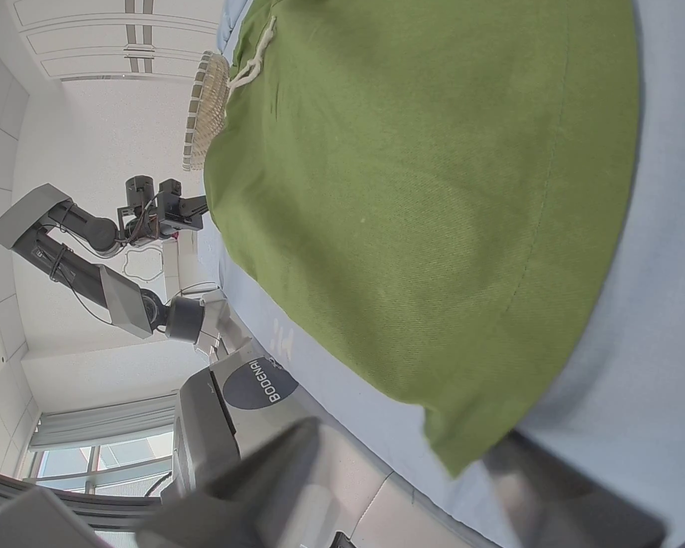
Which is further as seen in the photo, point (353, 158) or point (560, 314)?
point (353, 158)

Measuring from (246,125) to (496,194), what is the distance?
1.049 feet

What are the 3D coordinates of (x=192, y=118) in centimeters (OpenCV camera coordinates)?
(-28.3, -28.3, 41.2)

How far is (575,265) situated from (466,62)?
83 mm

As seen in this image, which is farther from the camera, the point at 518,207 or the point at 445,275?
the point at 445,275

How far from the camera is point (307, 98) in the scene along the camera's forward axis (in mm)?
160

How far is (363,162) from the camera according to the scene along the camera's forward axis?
122 mm

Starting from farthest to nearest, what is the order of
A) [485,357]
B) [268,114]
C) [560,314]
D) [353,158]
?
[268,114] → [353,158] → [485,357] → [560,314]

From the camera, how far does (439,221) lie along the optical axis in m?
0.090

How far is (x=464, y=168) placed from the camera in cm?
8.0

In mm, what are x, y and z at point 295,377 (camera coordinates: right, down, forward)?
(-42, 88, 213)

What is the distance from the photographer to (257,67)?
244 millimetres

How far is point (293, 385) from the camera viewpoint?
0.216 m

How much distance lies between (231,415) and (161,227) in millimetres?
335

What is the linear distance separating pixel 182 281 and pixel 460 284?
12.220 ft

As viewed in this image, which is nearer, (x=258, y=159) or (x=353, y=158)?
(x=353, y=158)

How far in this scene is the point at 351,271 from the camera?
130 millimetres

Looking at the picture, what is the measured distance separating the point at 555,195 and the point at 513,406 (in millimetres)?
67

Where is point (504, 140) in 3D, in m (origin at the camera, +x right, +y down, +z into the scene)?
(0.049, -0.044, 0.067)

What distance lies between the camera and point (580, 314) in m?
0.050

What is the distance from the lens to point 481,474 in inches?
2.95

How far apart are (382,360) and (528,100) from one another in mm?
111

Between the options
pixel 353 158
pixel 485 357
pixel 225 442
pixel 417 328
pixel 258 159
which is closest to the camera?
pixel 485 357
